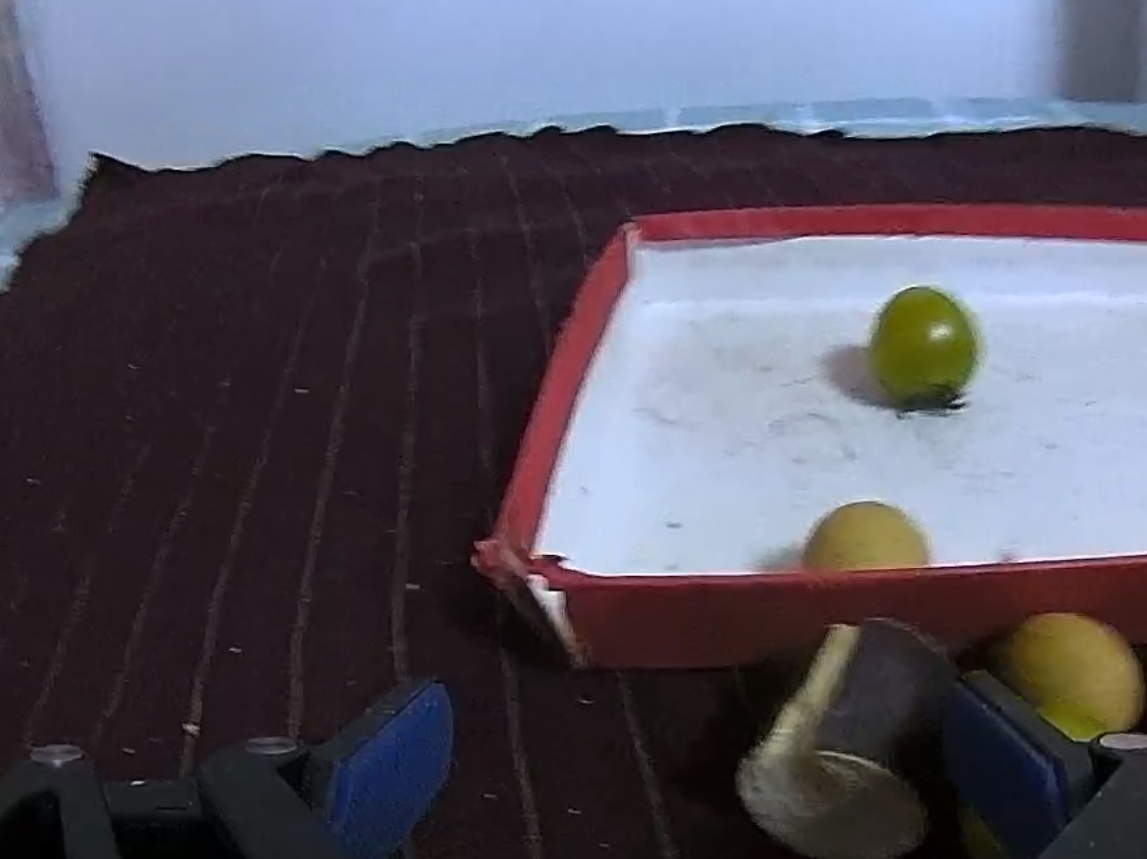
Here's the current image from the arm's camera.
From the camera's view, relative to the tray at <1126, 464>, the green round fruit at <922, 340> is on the left.
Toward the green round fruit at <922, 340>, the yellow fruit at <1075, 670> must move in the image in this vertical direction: up.
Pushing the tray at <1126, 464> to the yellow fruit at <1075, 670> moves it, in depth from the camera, closer
